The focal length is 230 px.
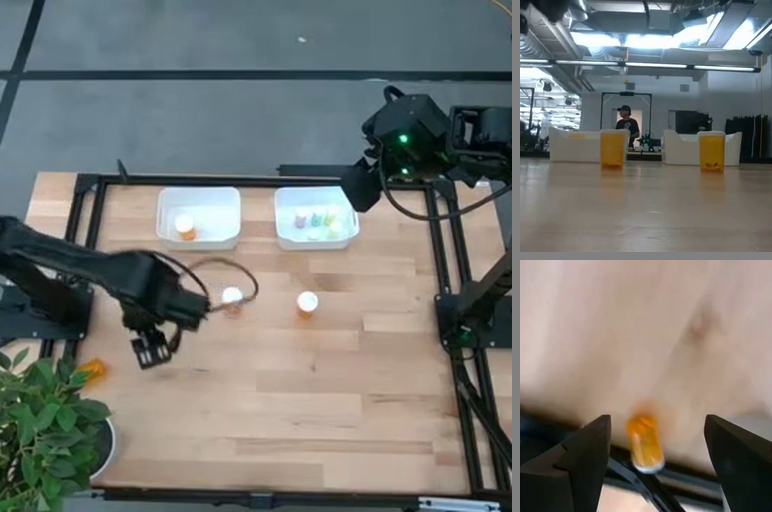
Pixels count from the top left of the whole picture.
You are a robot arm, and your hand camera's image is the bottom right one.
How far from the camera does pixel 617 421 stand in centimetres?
31.5

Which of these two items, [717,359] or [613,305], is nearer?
[613,305]

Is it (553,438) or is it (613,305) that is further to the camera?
(553,438)

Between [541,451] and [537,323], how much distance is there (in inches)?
5.97

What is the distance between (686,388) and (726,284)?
12.5cm

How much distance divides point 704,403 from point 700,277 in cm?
15.4

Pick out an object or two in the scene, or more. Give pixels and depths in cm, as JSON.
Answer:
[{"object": "orange bottle", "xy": [645, 443], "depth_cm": 27.8}]

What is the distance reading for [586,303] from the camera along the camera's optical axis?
233 mm

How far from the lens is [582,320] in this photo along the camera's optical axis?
24.2 cm

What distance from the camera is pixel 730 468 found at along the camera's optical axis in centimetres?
7.9

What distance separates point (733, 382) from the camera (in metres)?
0.289

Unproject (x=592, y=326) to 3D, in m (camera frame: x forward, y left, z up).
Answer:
(0.246, 0.059, 0.065)

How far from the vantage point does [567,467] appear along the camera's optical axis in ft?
0.195

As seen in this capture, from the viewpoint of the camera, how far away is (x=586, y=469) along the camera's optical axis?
7.0cm

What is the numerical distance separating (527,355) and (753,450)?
0.855 feet

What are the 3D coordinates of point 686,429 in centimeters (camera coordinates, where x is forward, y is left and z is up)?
(32.7, -5.8, -6.2)

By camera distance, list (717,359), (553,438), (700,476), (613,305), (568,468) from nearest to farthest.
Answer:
(568,468)
(613,305)
(717,359)
(553,438)
(700,476)

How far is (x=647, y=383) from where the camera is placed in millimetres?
286
